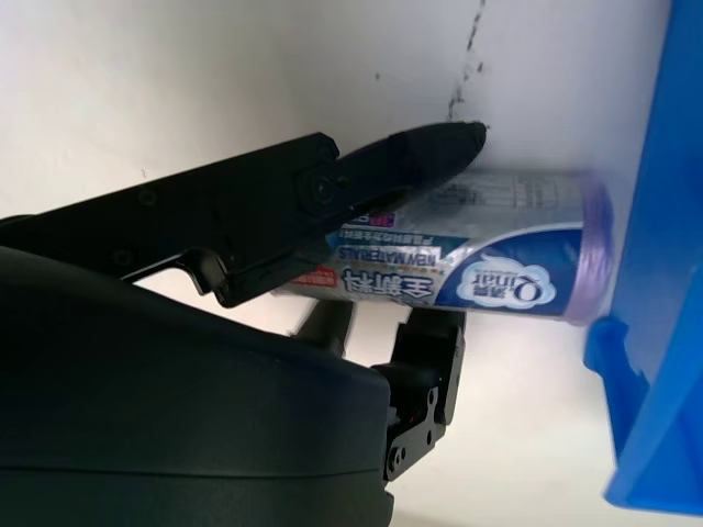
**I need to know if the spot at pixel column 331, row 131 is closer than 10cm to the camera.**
Nope.

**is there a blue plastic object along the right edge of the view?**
Yes, there is a blue plastic object at the right edge.

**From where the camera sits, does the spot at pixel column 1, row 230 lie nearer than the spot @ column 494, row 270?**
Yep.

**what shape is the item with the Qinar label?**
Cylindrical

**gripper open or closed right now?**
Partly open, fingers around the item

